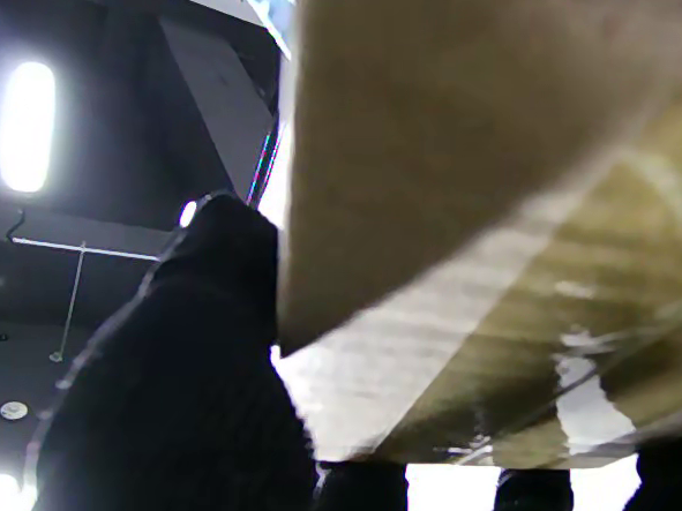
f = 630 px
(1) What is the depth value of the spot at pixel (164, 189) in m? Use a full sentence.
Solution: Relative to the camera, the spot at pixel (164, 189) sits at a depth of 3.79 metres.
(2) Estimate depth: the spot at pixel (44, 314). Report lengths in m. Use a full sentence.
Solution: The range from the camera to the spot at pixel (44, 314) is 3.46 metres.
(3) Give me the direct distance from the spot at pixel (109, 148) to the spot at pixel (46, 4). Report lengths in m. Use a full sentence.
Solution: Measured in 3D, the distance from the spot at pixel (109, 148) to the spot at pixel (46, 4) is 0.95 metres.
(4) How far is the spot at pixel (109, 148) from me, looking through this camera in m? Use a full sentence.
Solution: Looking through the camera, the spot at pixel (109, 148) is about 3.78 metres away.
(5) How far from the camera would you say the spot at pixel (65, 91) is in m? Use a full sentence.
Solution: The camera's distance to the spot at pixel (65, 91) comes out to 3.80 metres.
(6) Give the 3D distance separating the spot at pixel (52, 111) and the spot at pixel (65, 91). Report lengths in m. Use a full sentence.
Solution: The distance of the spot at pixel (52, 111) from the spot at pixel (65, 91) is about 0.56 metres.
